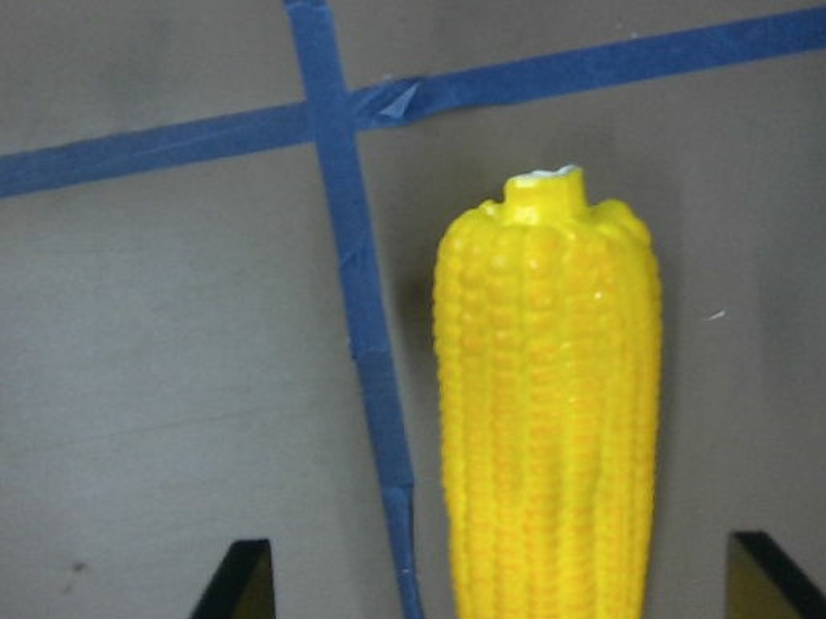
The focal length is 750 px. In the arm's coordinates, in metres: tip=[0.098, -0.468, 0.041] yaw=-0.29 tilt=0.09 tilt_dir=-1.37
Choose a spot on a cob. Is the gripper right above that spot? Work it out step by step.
Cob: at (549, 441)
Spot straight below the gripper: (491, 537)
Gap right in the image ≈ 0.012 m
Gap up in the image ≈ 0.025 m
Image right, in the arm's axes = (cos(yaw), sin(yaw)) = (cos(-0.29), sin(-0.29)) = (0.958, -0.286)
Image up, in the arm's axes = (-sin(yaw), cos(yaw)) = (0.286, 0.958)
Move = gap right * image right + gap up * image up = 0.012 * (0.958, -0.286) + 0.025 * (0.286, 0.958) = (0.019, 0.021) m
New position = tip + move = (0.098, -0.468) + (0.019, 0.021) = (0.117, -0.447) m
Length of the move = sqrt(0.019^2 + 0.021^2) = 0.028 m
Lined up (within 0.02 m)? 0.028 >= 0.02, so no
